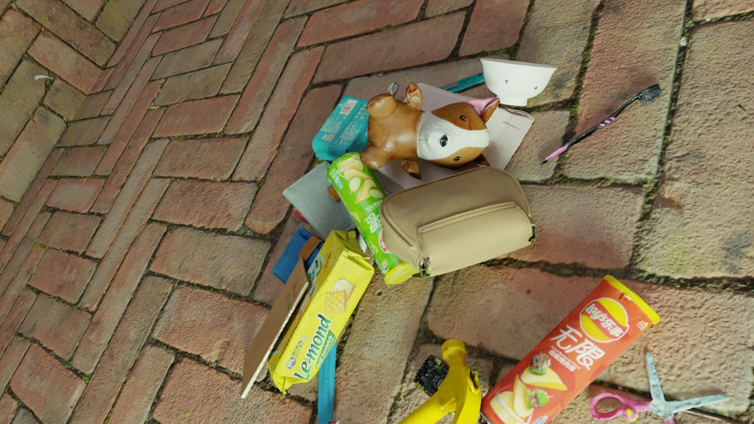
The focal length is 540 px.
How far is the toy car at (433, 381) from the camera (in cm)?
69.6
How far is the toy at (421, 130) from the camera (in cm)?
81.0
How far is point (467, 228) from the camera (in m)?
0.70
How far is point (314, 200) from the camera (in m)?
0.93
